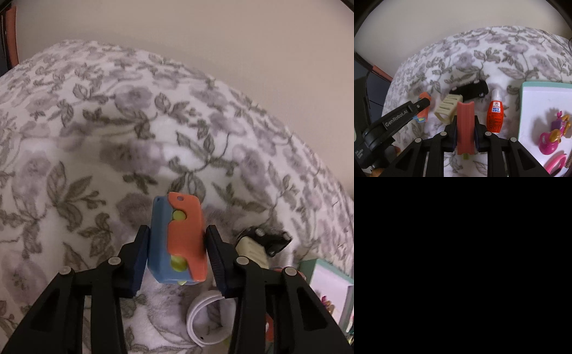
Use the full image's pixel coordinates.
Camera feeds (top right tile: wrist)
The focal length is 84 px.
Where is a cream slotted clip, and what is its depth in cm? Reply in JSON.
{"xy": [448, 107], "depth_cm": 12.6}
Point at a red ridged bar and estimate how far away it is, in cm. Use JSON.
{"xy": [466, 125], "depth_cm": 9.2}
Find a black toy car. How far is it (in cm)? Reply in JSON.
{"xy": [471, 89], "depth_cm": 14.7}
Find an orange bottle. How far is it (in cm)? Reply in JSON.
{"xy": [495, 115], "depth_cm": 12.1}
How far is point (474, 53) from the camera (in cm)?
21.4
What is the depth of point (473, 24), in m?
0.262
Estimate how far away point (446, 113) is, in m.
0.119
